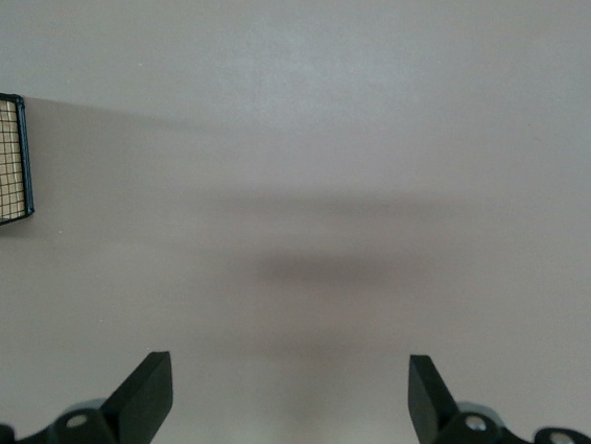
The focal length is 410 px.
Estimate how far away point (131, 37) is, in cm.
50.3
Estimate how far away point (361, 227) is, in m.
0.558
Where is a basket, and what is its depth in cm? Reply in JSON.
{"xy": [4, 161], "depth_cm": 50.6}
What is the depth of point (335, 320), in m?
0.587
